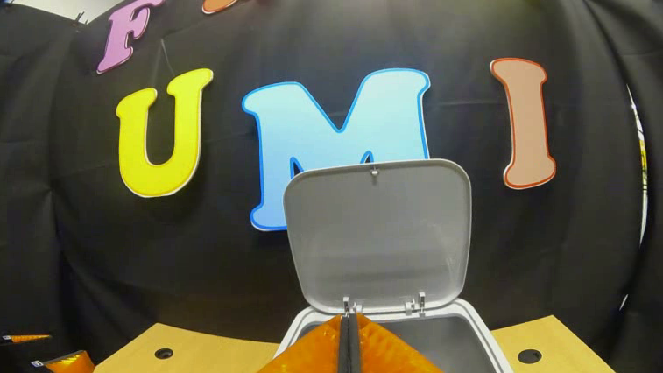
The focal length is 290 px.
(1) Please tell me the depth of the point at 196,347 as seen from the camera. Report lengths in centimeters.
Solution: 52.9 centimeters
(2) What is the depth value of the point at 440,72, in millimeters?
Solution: 428 millimeters
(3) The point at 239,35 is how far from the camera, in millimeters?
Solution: 487 millimeters
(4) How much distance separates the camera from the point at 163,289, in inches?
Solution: 22.4 inches
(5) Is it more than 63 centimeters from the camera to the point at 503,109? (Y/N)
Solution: N
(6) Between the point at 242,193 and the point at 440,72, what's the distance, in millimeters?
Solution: 418 millimeters
